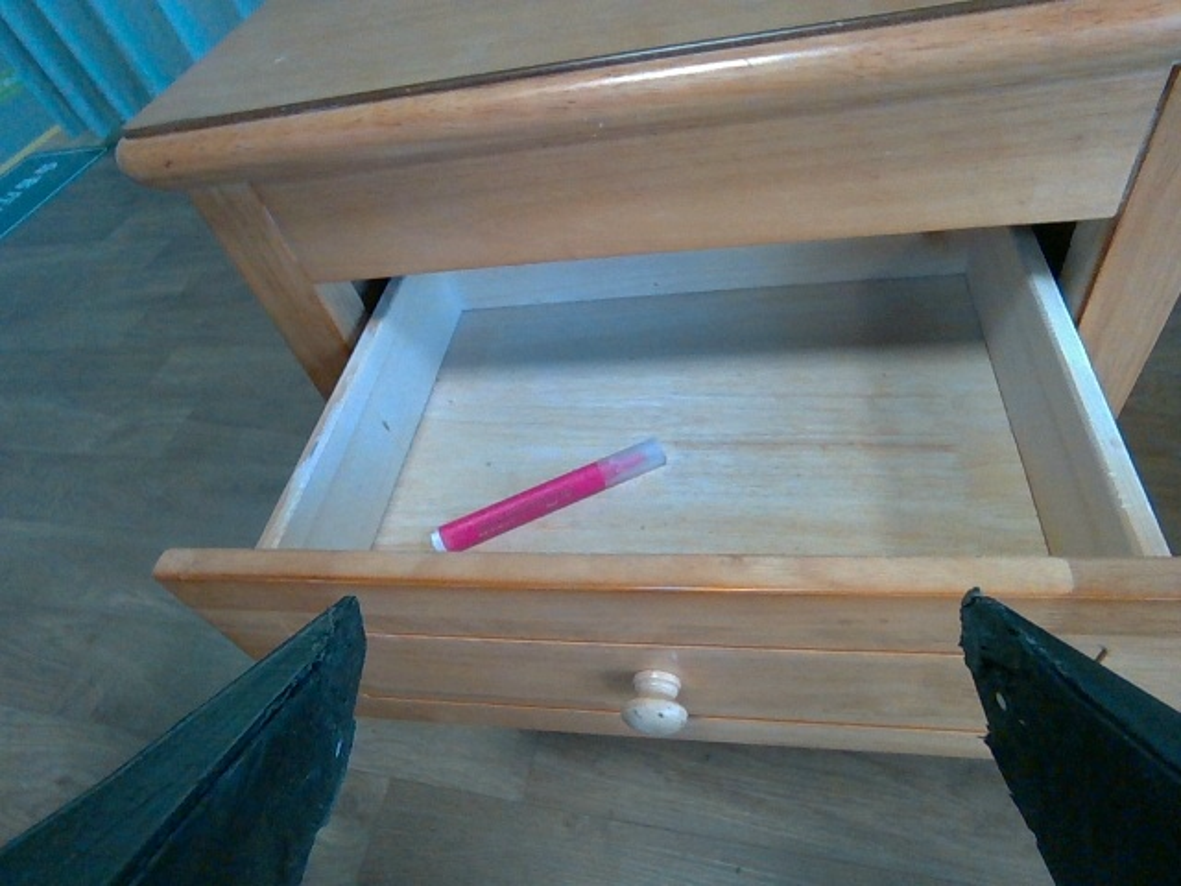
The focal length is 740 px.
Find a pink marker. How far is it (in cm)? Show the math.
Position in the image: (550, 495)
Endpoints: (432, 546), (663, 449)
Apparent size = sqrt((663 - 432)^2 + (546 - 449)^2) = 251 px
True size ≈ 13.2 cm
Depth = focal length * true size / apparent size = 740 * 13.2 / 251 = 38.9 cm
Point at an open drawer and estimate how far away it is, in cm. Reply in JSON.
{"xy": [777, 574], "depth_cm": 22.6}
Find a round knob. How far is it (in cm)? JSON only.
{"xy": [654, 698], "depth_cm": 27.4}
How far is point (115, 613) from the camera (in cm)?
82.1
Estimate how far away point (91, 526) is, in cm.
91.8
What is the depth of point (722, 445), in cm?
39.6
